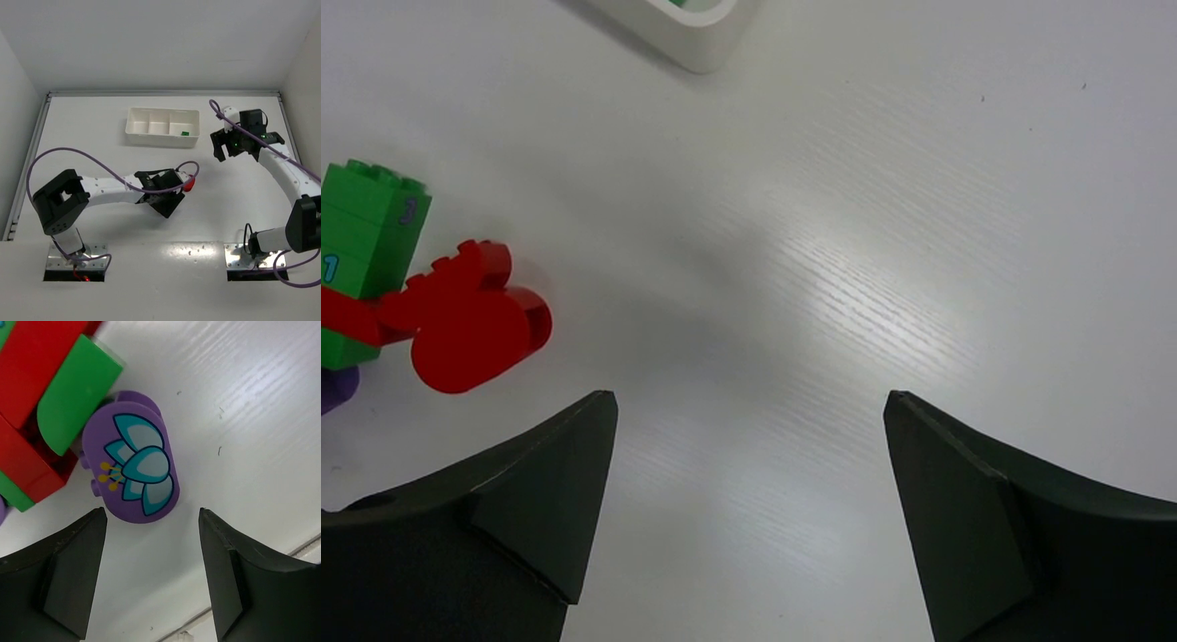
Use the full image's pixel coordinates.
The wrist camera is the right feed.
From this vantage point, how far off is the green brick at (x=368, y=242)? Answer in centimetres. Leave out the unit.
25.0

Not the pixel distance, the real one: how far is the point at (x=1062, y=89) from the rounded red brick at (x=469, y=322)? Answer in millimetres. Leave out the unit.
326

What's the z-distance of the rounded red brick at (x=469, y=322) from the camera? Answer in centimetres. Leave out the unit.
25.6

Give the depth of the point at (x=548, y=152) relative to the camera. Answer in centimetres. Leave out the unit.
27.4

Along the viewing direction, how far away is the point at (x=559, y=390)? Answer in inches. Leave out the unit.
11.5

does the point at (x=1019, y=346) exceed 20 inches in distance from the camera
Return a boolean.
False

